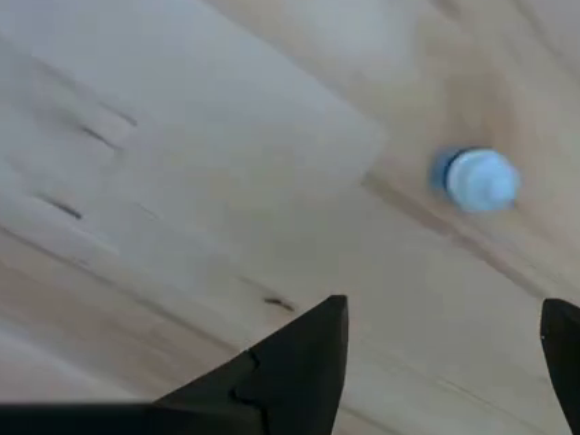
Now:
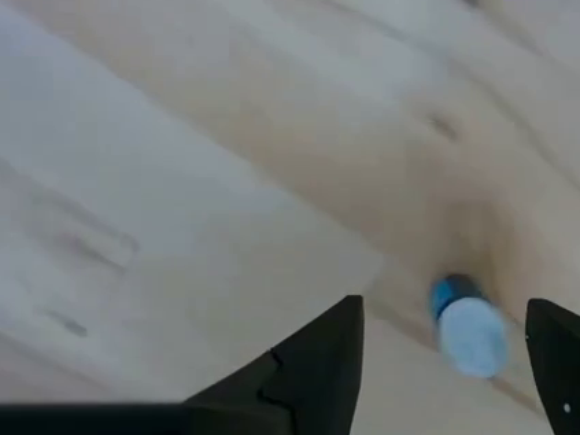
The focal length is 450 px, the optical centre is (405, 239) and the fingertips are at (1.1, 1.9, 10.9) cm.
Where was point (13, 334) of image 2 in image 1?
[4, 219]
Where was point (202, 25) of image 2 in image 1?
out of view
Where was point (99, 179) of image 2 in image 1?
[96, 53]
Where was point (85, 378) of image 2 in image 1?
[81, 265]
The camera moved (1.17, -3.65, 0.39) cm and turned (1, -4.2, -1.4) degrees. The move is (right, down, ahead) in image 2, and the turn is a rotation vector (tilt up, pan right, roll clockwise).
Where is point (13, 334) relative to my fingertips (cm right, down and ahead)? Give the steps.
Match in image 1: (4, 219)
Lens distortion: small
With the camera's turn undone = (4, 219) rotated by (-1, 4.2, 1.4) degrees = (60, 219)
Disparity in y = 219 - 334 = -115 px
Pixels from centre = 219 - 239 = -20 px
Depth = (focal length * move down - pixels from centre * move ahead) / disparity = (450 * (-3.65) - (-20) * 0.39) / (-115) = (-1642.5 - (-7.8)) / (-115) = -1634.7 / (-115) = 14.2 cm
Right of the camera = (x - centre x) * depth / focal length = (13 - 405) * 14.2 / 450 = -12.4 cm
Down from the camera = (y - centre y) * depth / focal length = (334 - 239) * 14.2 / 450 = 3.0 cm
Offset = (right, down, depth) - fingertips = (-12.4, 3.0, 14.2) - (1.1, 1.9, 10.9) = (-13.5, 1.1, 3.3) cm
Between the fingers? no
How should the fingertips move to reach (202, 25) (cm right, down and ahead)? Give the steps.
Match in image 1: out of view, so can't triangulate
Depth ~ 12.6 cm
Right of the camera ~ -5.8 cm
Down from the camera ~ -6.1 cm
Offset = (right, down, depth) - fingertips = (-5.8, -6.1, 12.6) - (1.1, 1.9, 10.9) = (-6.9, -8.0, 1.7) cm
Between the fingers? no
